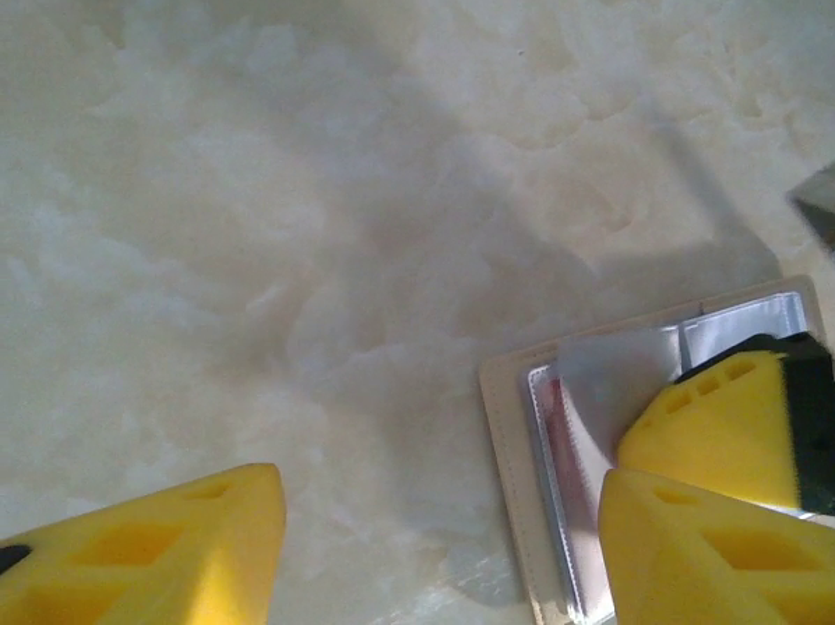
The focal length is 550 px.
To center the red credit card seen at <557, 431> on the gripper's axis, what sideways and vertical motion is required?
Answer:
0.044m right; 0.066m down
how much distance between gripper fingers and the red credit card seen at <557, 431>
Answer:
0.124m
